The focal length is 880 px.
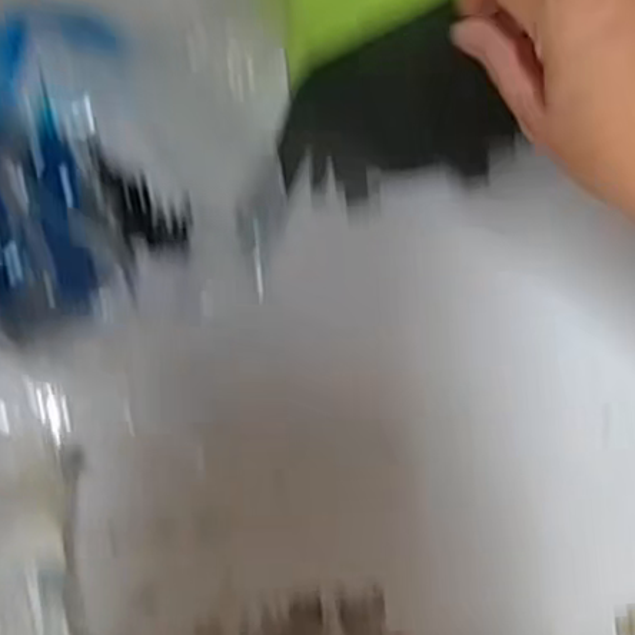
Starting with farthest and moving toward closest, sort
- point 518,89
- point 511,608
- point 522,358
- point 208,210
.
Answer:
1. point 208,210
2. point 522,358
3. point 511,608
4. point 518,89

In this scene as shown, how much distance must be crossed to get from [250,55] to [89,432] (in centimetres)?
22.9

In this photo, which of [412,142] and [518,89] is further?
[412,142]

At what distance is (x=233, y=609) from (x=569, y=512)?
0.563ft

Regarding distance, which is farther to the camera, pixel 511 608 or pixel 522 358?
pixel 522 358

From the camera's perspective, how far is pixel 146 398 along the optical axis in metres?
0.462

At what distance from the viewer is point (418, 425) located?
1.493 ft

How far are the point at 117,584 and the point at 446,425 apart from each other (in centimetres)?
18.1

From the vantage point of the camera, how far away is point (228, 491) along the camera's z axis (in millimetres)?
448

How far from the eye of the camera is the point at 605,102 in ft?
0.984

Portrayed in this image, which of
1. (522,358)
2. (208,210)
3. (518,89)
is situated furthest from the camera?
(208,210)

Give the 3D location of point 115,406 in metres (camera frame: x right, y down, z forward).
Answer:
(-0.100, 0.047, 0.461)

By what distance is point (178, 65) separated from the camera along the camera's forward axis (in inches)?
20.77

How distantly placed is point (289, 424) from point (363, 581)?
0.296 feet

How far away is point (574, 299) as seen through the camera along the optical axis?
0.458 m

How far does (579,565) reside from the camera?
1.340ft

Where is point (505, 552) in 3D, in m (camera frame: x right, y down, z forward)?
(0.092, 0.116, 0.419)

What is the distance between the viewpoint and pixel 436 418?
455 millimetres

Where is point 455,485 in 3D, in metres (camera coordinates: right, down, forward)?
(0.070, 0.086, 0.438)

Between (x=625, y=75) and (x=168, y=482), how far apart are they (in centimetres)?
28.8

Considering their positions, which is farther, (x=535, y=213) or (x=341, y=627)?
(x=535, y=213)

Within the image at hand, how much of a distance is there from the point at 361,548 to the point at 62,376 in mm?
169

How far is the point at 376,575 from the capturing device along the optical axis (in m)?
0.421
